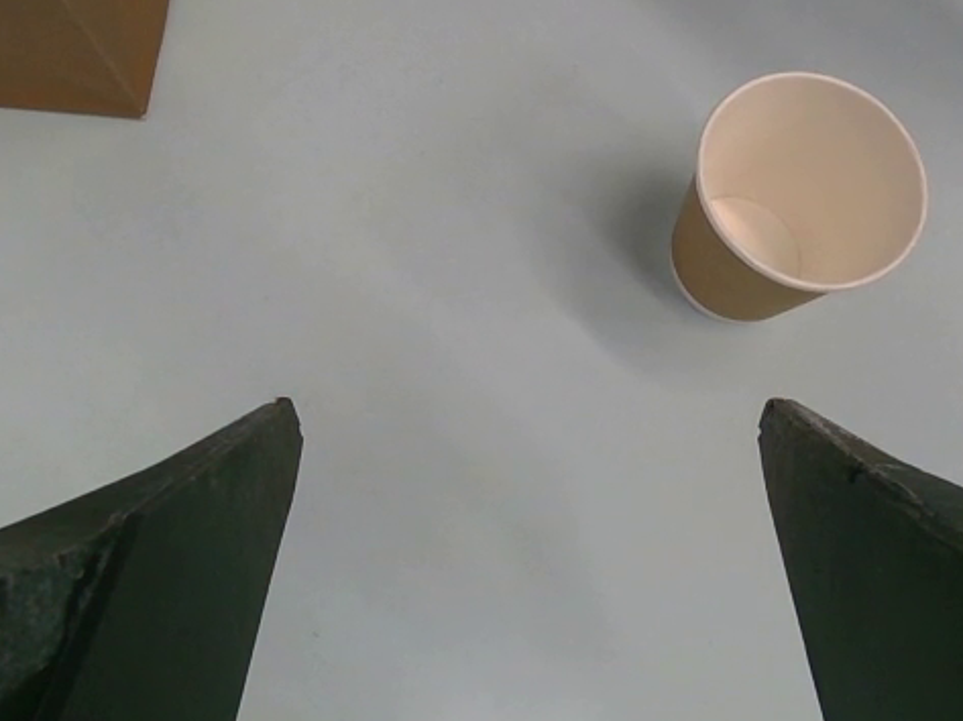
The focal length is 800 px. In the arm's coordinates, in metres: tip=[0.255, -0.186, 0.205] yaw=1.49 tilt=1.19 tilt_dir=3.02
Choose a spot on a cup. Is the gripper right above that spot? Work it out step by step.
Cup: pixel (805, 198)
Where the gripper would land: (491, 510)
Offset right in the image ≈ 0.141 m
Offset up in the image ≈ 0.134 m
Image right, in the arm's axes = (cos(yaw), sin(yaw)) = (cos(1.49), sin(1.49)) = (0.081, 0.997)
Image up, in the arm's axes = (-sin(yaw), cos(yaw)) = (-0.997, 0.081)
Move = offset right × image right + offset up × image up = 0.141 × (0.081, 0.997) + 0.134 × (-0.997, 0.081) = (-0.122, 0.151) m
Target = tip + move = (0.255, -0.186) + (-0.122, 0.151) = (0.133, -0.035) m
Distance to move = √((-0.122)² + 0.151²) = 0.194 m
Lined up (within 0.02 m)? 0.194 ≥ 0.02, so no
